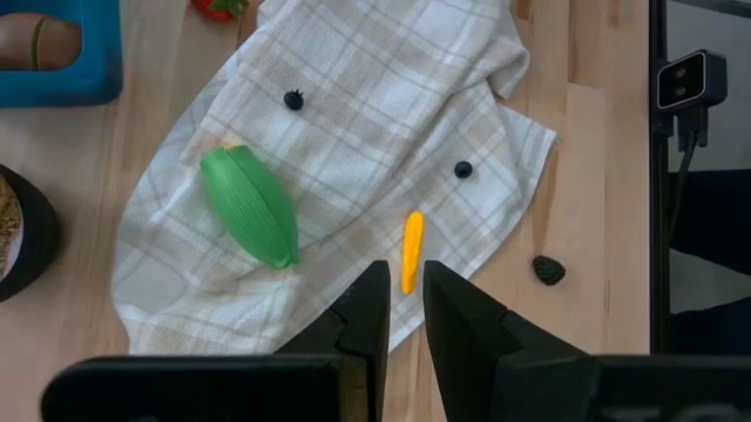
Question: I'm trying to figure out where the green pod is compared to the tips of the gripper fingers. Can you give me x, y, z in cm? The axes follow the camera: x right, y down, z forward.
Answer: (-9.0, -2.6, 13.2)

